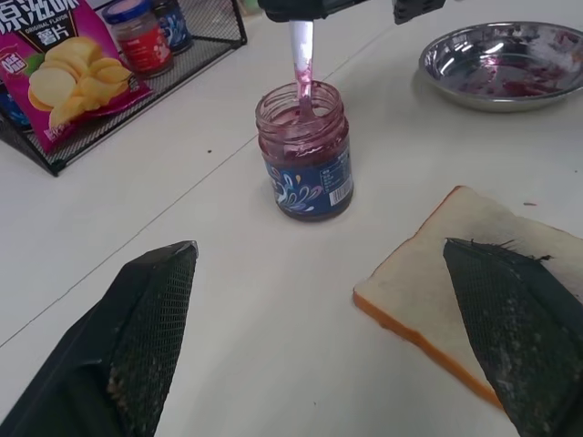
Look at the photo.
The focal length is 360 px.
- Of the two, point (451, 106) and point (76, 101), which is closest to the camera?
= point (451, 106)
- Of the two, point (357, 45) and point (252, 415), which is closest to the camera?
= point (252, 415)
- Of the two, point (109, 194) and point (106, 94), which is closest to the camera?
= point (109, 194)
- What's the distance to point (293, 178) from the camera position in inches? Number only.
= 9.1
- how far is it point (106, 94) to point (293, 178)
Report lengths in inches. Number only.
= 11.8
